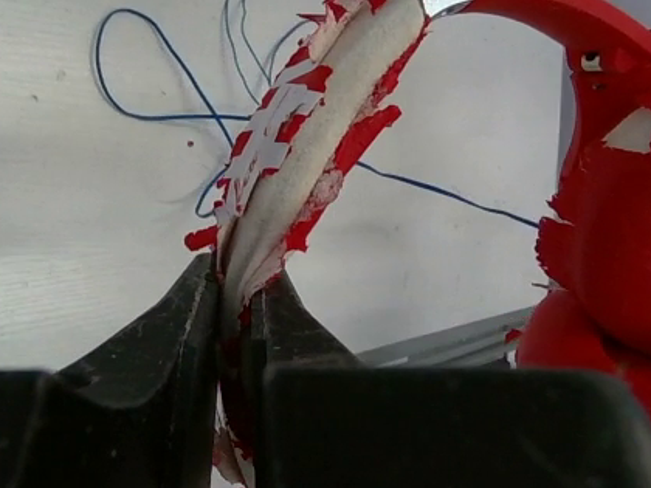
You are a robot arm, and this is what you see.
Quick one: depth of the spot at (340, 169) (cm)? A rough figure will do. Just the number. 12
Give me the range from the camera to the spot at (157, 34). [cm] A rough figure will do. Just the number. 36
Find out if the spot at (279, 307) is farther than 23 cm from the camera no
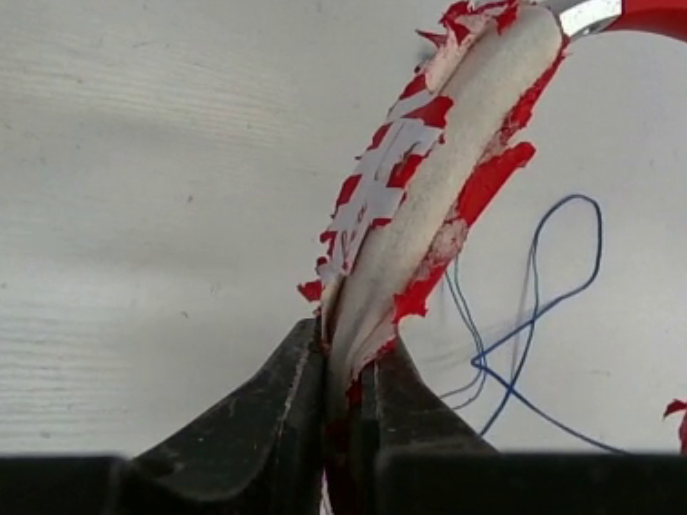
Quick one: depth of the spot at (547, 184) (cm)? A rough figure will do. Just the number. 46
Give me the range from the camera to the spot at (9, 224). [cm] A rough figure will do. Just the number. 30
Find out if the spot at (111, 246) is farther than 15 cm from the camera yes
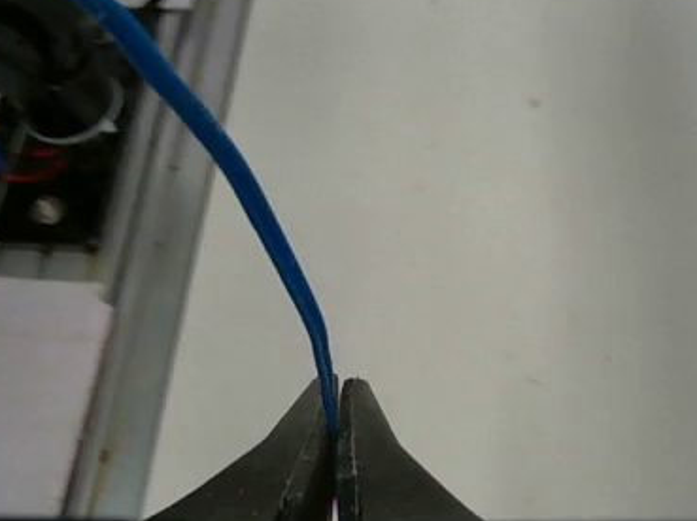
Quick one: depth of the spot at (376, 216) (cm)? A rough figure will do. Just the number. 46
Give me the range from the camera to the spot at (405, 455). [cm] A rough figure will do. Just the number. 10
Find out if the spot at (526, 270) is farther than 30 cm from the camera yes
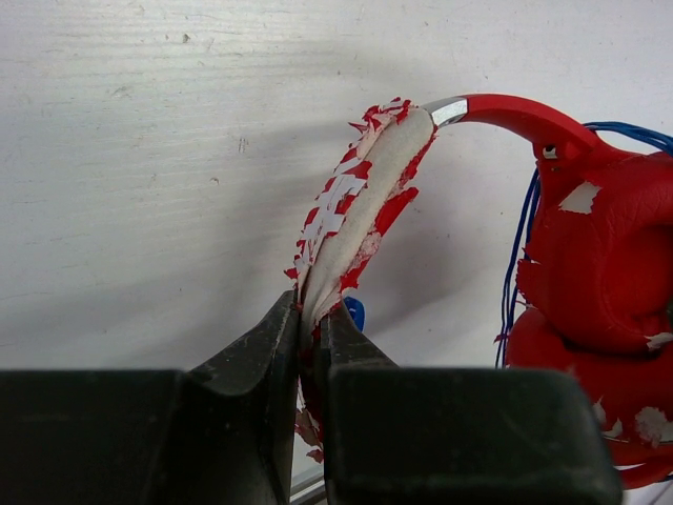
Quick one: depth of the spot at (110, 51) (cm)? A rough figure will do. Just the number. 15
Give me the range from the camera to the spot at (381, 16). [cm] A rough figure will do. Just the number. 19
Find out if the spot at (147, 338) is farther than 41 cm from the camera no
